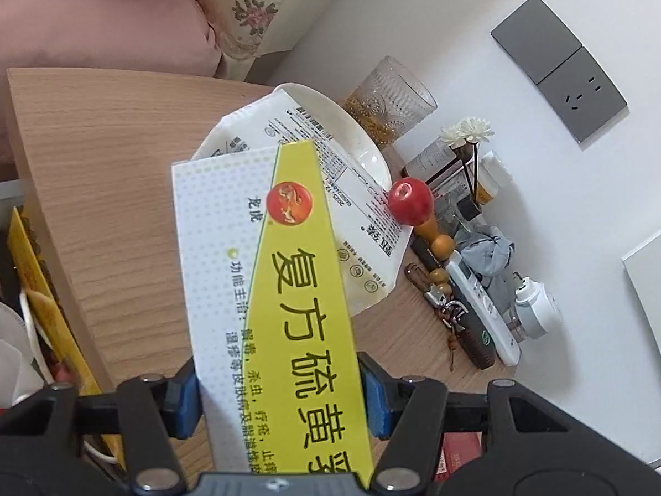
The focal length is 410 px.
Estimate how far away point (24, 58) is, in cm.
28.6
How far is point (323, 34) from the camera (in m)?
0.53
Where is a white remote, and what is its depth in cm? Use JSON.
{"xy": [464, 278], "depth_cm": 39.1}
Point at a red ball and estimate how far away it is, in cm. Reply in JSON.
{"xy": [411, 203], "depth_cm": 24.4}
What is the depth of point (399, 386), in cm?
10.0
